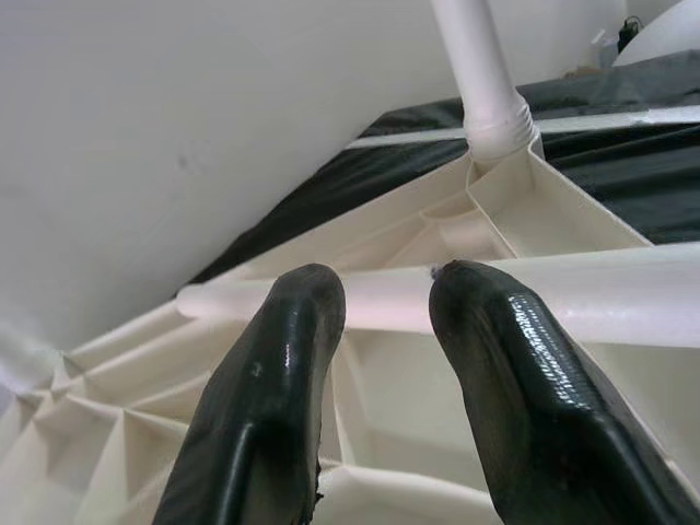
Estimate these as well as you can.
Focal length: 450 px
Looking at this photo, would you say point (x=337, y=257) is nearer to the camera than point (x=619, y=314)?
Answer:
no
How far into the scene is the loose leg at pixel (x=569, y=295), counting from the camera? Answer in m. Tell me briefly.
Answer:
The depth is 0.176 m.
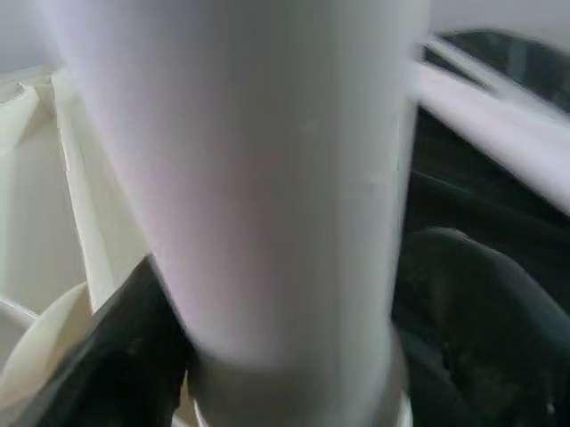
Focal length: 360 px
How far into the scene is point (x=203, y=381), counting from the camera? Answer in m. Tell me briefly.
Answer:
The depth is 0.067 m.
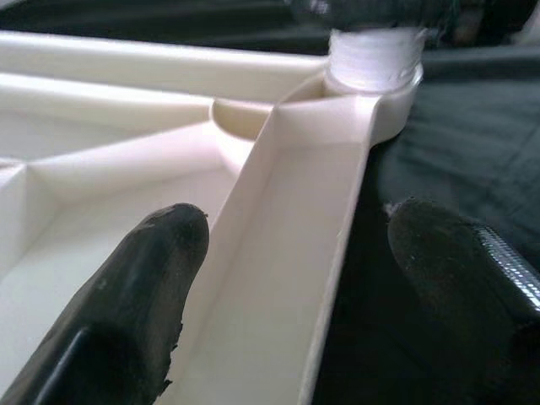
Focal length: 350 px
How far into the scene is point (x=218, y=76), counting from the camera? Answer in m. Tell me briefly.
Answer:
The depth is 0.239 m.
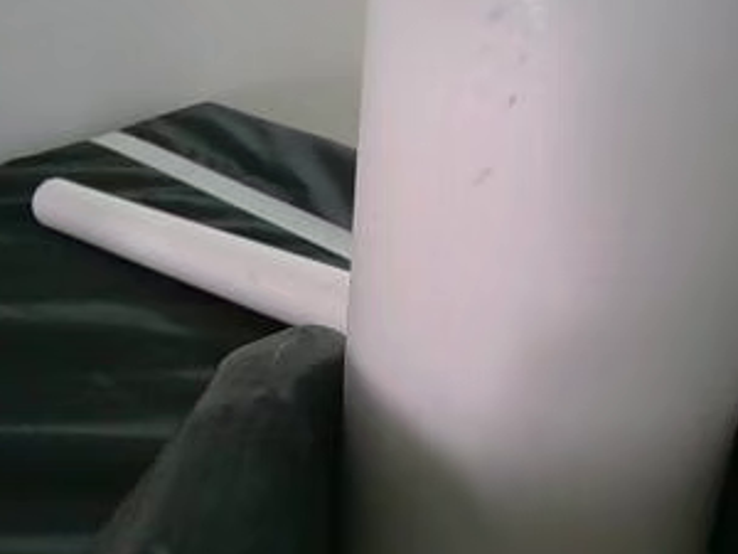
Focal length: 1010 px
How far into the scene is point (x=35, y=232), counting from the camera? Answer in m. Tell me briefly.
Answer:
The depth is 0.517 m.
